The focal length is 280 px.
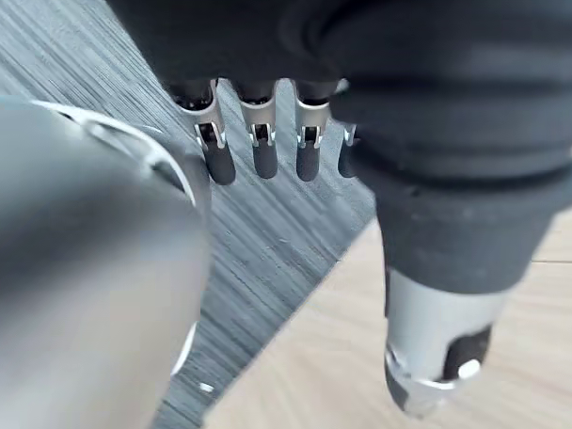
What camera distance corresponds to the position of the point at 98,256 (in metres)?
0.103

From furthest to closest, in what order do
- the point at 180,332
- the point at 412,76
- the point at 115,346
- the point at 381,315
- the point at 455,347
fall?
the point at 381,315 > the point at 180,332 > the point at 115,346 > the point at 455,347 > the point at 412,76

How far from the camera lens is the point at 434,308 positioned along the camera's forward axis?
5.8 centimetres

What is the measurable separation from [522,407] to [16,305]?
391 millimetres

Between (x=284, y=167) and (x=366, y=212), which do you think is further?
(x=366, y=212)

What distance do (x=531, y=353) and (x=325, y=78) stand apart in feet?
1.240

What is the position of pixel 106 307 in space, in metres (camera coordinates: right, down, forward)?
(-0.060, 0.031, 0.099)

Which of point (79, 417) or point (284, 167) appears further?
point (284, 167)

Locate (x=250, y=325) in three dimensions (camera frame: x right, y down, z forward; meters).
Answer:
(-0.075, 0.239, 0.615)

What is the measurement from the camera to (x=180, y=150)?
0.141 metres

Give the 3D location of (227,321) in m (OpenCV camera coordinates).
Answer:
(-0.122, 0.225, 0.600)

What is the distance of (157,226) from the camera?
0.122 m

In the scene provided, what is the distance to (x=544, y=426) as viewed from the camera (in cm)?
24.0

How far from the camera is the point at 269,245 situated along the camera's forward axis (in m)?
0.649

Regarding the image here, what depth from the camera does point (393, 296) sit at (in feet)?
0.213

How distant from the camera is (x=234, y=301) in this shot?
1.998 feet

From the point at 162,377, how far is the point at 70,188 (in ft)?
0.271

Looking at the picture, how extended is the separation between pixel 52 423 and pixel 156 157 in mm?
99

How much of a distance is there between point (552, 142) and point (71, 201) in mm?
133

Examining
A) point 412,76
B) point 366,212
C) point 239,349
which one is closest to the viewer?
point 412,76

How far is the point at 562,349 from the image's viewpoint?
10.43 inches

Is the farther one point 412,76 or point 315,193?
point 315,193

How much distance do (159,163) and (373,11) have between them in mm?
117
